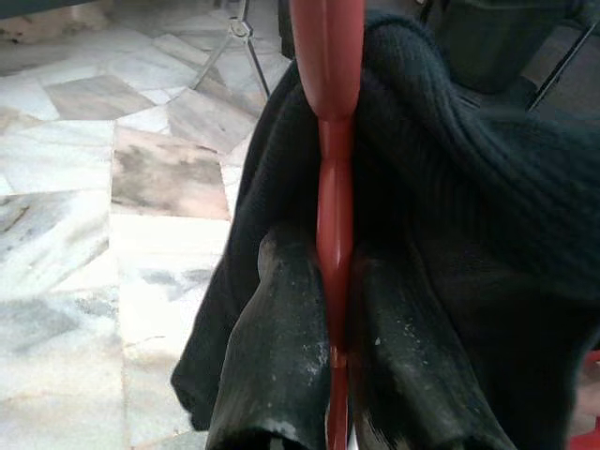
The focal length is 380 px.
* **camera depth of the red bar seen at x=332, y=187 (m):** 0.079
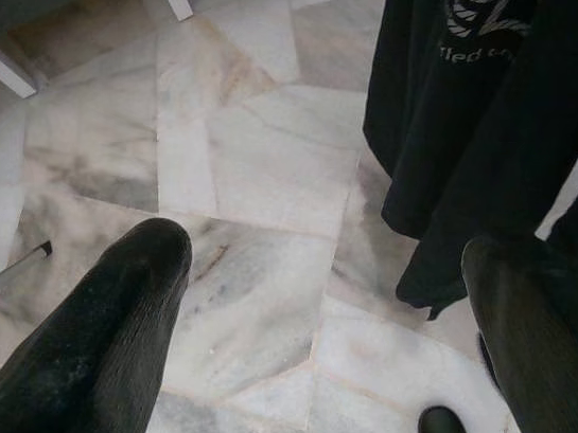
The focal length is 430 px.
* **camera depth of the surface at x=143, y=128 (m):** 0.856
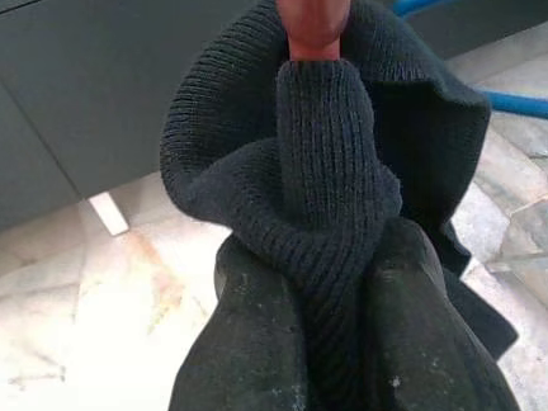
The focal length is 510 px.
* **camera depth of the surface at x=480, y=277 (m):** 0.847
